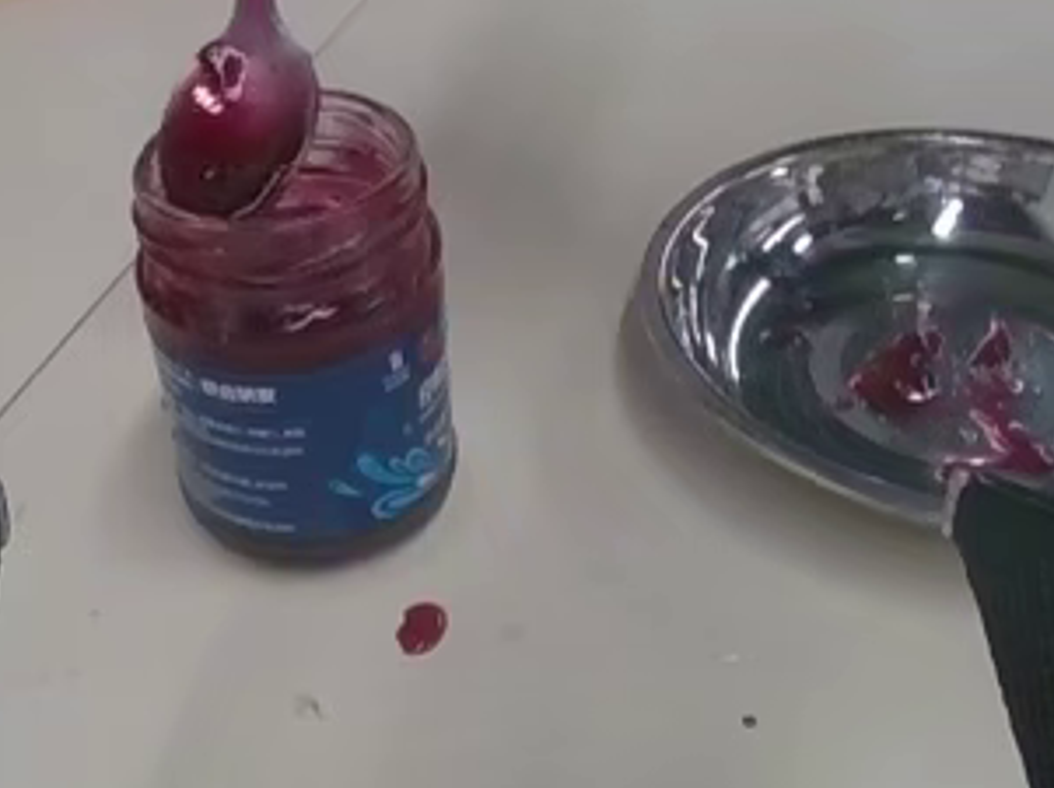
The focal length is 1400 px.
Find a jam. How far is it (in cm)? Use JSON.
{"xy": [295, 232], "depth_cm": 23.8}
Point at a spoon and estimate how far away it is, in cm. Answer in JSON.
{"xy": [260, 1], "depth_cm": 24.7}
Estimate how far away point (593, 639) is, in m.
0.263
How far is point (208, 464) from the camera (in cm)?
27.2
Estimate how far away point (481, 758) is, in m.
0.244
